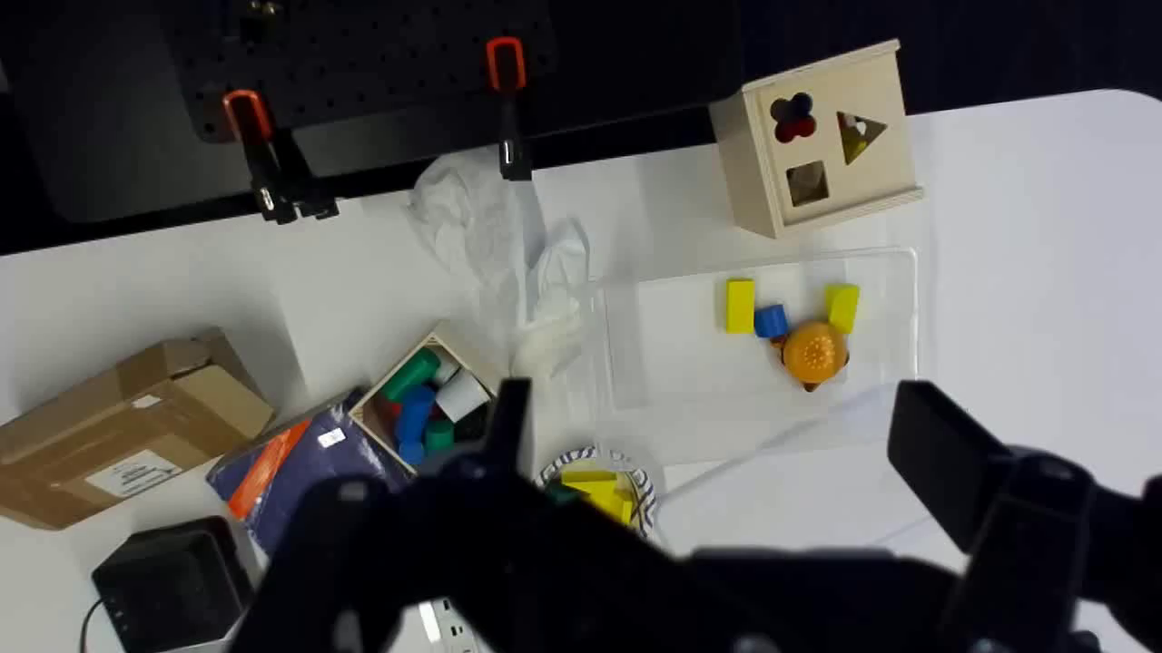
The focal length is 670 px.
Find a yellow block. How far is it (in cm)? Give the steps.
Position in the image: (740, 287)
Opposite edges: (739, 279), (739, 333)
Size in pixels = 333 - 279 = 54 px
Physical size ≈ 6.1 cm
Distance from the camera = focal length · physical size / size in pixels = 670 · 6.1 / 54 = 75.7 cm
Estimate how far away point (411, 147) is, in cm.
56.4
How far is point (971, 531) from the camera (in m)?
0.129
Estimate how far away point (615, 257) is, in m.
0.742
